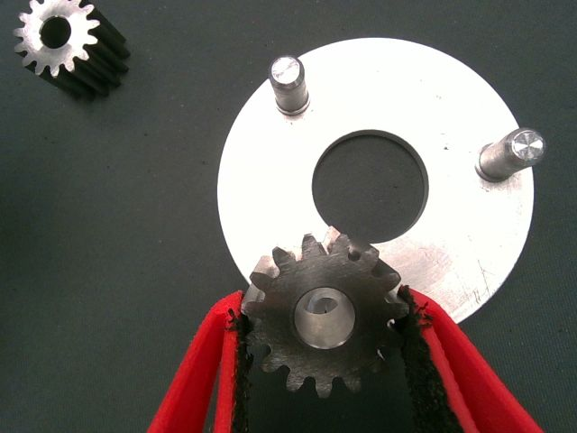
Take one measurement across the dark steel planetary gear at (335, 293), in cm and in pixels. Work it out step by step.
Real size: about 4.1 cm
Edges: (270, 371), (373, 248)
Apparent size = sqrt((373 - 270)^2 + (371 - 248)^2) = 160 px
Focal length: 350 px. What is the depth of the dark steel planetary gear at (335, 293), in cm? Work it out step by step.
Distance from the camera = focal length * real size / apparent size = 350 * 4.1 / 160 = 9.0 cm
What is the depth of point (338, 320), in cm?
9.3
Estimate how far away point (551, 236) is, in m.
0.145
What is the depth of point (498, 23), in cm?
15.5
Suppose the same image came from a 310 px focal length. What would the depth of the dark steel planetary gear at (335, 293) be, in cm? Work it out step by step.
Distance from the camera = focal length * real size / apparent size = 310 * 4.1 / 160 = 7.9 cm
